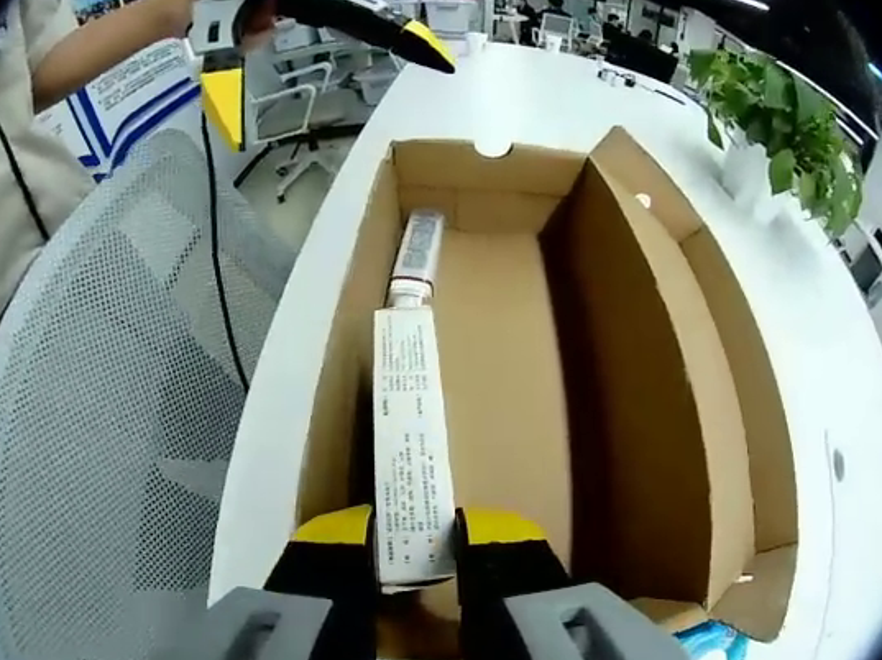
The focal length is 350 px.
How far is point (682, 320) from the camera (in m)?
0.143
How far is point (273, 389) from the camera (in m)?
0.222
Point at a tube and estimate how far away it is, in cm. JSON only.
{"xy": [418, 255], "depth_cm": 23.4}
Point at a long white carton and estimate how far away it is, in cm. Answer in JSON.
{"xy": [416, 462], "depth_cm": 12.1}
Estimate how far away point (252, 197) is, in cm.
162.8
